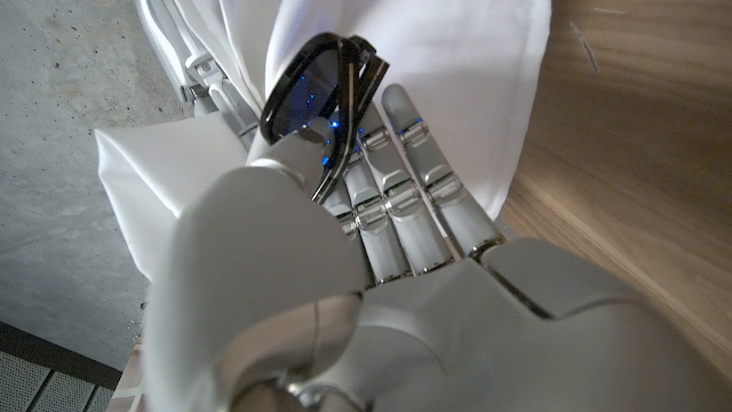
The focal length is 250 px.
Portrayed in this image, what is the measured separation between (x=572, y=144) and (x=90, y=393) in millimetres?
1781

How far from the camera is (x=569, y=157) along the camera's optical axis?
20.8cm

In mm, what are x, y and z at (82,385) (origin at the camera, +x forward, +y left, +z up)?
(1084, 1180, -674)

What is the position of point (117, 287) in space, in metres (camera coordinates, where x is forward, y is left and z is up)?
(0.934, 0.892, -0.254)

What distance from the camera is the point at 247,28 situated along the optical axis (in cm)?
12.7

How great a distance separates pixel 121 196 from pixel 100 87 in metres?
0.731

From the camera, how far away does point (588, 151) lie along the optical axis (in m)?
0.191

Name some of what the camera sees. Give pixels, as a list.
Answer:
- glasses (320, 85)
- cloth (445, 69)

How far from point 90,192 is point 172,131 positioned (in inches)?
35.02

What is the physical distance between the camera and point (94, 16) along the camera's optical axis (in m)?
0.522

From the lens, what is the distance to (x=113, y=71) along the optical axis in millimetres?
579

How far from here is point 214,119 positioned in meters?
0.151

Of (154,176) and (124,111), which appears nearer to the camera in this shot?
(154,176)

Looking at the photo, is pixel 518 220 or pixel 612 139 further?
pixel 518 220

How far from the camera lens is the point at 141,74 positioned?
594 mm

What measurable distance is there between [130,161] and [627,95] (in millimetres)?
272

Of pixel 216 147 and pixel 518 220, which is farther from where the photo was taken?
pixel 518 220

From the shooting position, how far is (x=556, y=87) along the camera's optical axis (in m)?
0.202
